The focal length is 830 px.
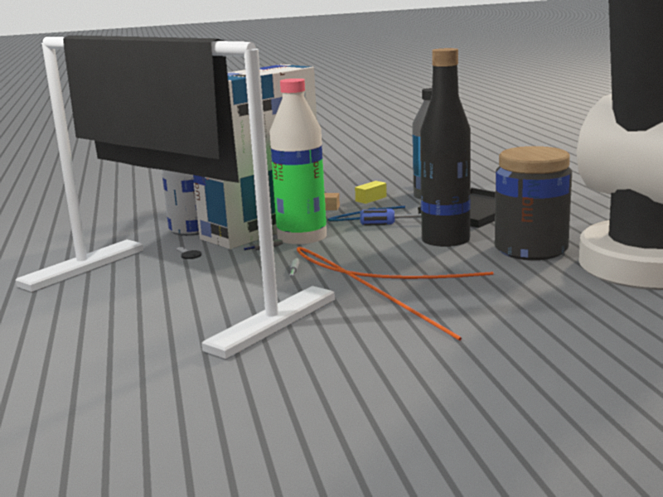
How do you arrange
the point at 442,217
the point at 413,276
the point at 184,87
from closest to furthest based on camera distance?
the point at 184,87
the point at 413,276
the point at 442,217

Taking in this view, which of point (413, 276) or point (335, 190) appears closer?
point (413, 276)

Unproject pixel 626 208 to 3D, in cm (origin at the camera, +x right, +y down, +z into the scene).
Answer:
(30.8, -4.2, 86.5)

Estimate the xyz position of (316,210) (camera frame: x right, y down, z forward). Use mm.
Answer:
(-19, -47, 1034)

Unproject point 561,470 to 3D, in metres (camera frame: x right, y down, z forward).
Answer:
(0.156, 0.151, 0.563)

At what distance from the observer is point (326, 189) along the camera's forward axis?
4.209 feet

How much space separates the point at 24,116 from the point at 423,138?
1.436 metres

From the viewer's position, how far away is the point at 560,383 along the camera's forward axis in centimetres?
67.4

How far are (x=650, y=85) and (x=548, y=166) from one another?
0.144 m

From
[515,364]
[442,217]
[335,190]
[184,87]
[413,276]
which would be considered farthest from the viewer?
[335,190]

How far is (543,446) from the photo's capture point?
591 mm

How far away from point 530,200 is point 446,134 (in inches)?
4.94

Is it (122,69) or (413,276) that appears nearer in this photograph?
(122,69)

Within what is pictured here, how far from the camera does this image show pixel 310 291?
0.858m

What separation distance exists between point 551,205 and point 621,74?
166 millimetres

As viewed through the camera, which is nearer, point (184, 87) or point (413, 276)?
point (184, 87)

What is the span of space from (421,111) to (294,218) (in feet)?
0.899

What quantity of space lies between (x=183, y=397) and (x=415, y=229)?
475 mm

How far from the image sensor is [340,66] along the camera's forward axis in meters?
2.744

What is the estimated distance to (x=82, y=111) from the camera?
88.5cm

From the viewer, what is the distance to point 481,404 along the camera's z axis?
0.649 meters

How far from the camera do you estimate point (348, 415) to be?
2.112 feet

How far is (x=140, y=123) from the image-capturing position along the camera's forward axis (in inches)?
32.65
